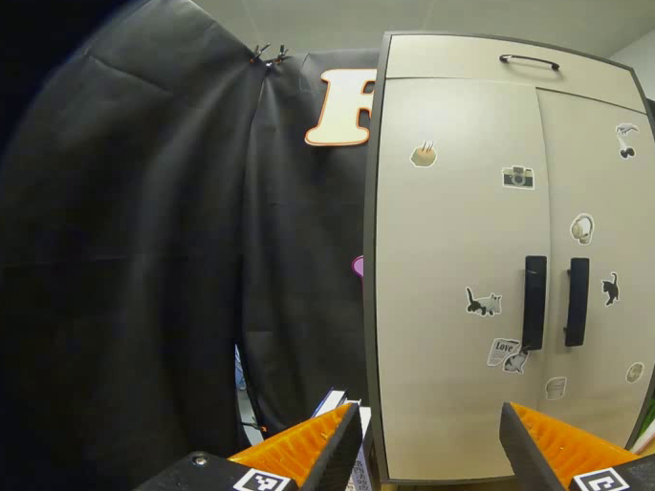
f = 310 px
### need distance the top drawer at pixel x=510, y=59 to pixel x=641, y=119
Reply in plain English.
The distance is about 0.282m.

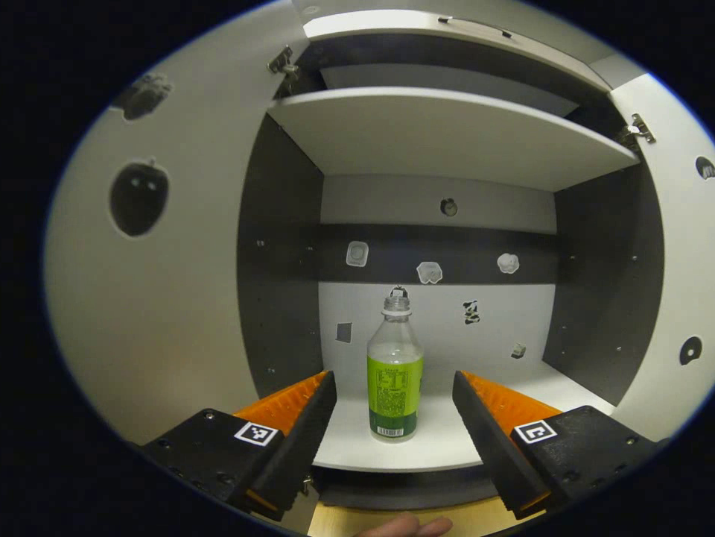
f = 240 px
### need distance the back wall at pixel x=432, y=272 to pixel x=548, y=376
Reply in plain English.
The distance is about 0.376m.

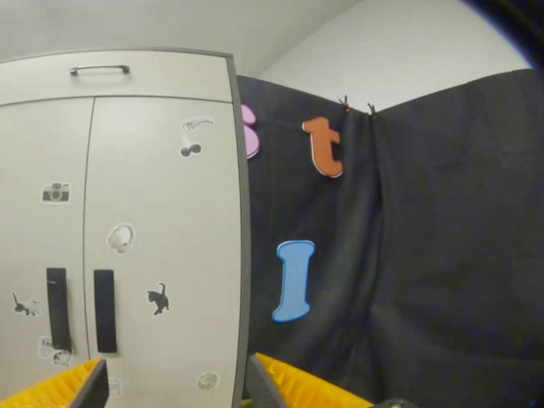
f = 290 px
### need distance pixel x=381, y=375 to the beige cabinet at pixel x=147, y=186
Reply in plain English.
The distance is about 1.210m.

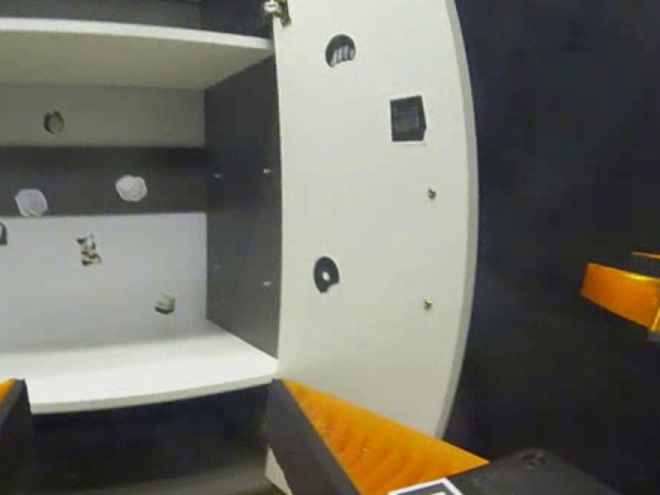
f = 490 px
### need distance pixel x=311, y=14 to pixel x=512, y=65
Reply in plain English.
The distance is about 0.684m.

